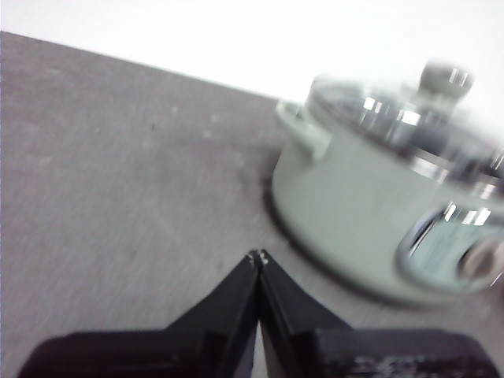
In an image editor, if I drag the round knob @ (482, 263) horizontally until it overlaps the gripper, which direction, right or left, do I drag? Answer: left
Seen from the camera, to align the gripper with the round knob, should I move the gripper right or left? Answer: right
